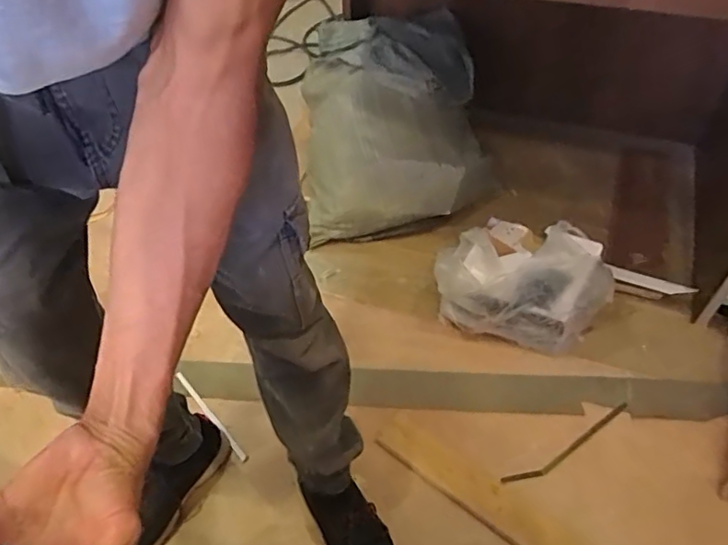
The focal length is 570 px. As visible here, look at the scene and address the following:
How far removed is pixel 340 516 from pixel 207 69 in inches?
29.24

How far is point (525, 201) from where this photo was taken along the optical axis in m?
1.837

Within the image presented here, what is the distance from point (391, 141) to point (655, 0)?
0.675m

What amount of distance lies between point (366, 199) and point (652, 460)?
0.800 metres

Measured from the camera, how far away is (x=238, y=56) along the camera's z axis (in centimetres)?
30.4

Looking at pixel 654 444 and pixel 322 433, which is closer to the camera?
pixel 322 433

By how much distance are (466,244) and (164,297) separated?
90.8 centimetres

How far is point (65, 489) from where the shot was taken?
1.141 ft

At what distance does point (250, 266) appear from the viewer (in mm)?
605

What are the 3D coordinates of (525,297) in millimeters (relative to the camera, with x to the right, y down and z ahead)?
(321, 52, 1154)

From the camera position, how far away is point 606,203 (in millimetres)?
1702

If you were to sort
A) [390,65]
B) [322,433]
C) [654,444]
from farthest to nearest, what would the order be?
[390,65]
[654,444]
[322,433]

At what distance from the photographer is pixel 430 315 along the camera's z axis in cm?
124.6

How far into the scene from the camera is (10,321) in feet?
1.734

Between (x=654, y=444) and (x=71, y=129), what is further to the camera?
(x=654, y=444)

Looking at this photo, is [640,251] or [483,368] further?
[640,251]

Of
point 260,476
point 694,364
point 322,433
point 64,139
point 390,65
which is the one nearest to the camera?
point 64,139

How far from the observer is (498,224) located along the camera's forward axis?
128.5 centimetres

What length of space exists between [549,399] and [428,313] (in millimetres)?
304

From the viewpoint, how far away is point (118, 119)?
18.76 inches

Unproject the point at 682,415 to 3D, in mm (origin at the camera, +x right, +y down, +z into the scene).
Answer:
(617, 281, 1119)

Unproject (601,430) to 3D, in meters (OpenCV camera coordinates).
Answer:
(0.457, 0.308, 1.103)

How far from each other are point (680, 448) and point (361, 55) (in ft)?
3.633
